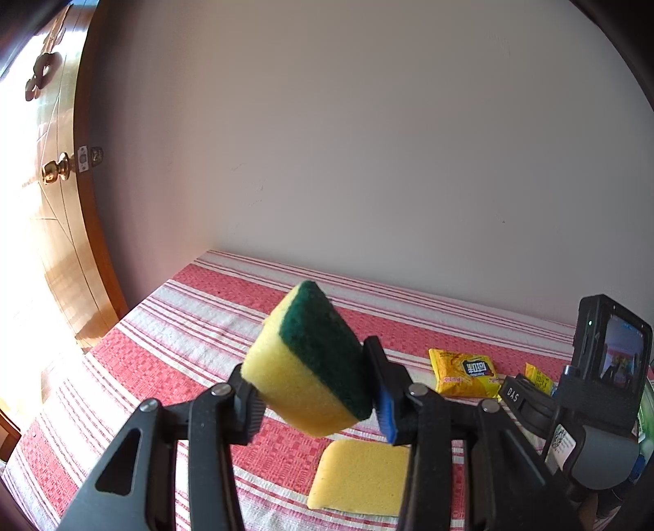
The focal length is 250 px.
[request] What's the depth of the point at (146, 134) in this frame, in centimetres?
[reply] 35.3 cm
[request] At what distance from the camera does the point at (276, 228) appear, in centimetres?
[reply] 39.0 cm
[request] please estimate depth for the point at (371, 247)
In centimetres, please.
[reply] 36.2 cm
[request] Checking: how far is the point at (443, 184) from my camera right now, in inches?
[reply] 11.3 in
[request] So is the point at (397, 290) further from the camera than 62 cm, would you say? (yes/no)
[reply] no
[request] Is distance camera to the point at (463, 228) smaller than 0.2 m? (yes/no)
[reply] no
